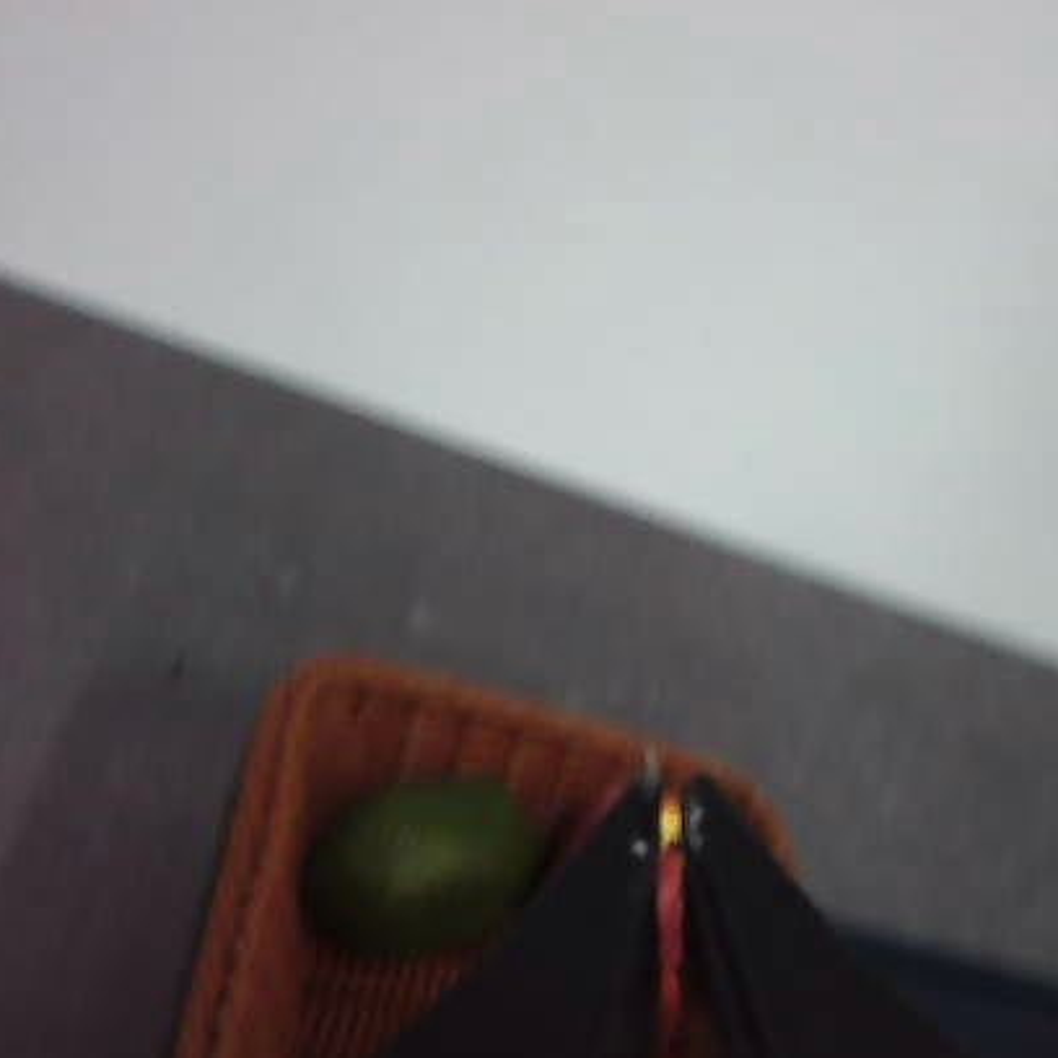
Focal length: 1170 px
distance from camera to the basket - 0.330 metres
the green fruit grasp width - 0.076 metres
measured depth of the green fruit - 0.363 metres
